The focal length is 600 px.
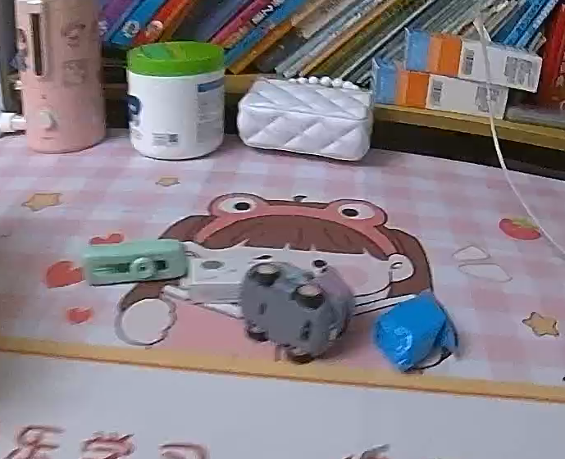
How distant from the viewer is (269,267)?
0.34m

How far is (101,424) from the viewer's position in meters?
0.28

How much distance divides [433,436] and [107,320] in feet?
0.66

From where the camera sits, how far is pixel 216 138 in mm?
585

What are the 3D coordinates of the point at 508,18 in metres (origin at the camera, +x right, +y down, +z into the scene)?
(0.251, -0.249, 0.637)

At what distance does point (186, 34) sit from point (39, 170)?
0.25 m

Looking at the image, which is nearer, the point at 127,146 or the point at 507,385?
the point at 507,385

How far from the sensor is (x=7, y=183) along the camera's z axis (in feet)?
1.74

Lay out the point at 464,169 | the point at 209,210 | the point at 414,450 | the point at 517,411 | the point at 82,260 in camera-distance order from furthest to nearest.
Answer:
the point at 464,169 > the point at 209,210 > the point at 82,260 > the point at 517,411 > the point at 414,450

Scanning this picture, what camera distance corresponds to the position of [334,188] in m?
0.54

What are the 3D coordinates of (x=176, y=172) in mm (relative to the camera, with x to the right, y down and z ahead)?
(-95, -53, 550)

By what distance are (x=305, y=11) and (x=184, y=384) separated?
0.49 metres

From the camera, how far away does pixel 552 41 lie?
0.63 metres

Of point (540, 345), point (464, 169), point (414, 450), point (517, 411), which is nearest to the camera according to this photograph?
point (414, 450)

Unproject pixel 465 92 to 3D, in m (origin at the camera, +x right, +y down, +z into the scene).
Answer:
(0.193, -0.153, 0.628)

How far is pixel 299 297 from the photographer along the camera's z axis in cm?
31.9

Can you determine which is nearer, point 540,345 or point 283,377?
point 283,377

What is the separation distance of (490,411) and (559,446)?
43mm

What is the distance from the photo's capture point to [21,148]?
1.980 feet

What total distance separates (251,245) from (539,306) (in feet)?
0.69

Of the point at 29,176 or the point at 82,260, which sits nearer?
the point at 82,260

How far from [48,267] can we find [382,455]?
26.2 centimetres

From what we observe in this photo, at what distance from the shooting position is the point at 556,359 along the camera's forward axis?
1.142 ft
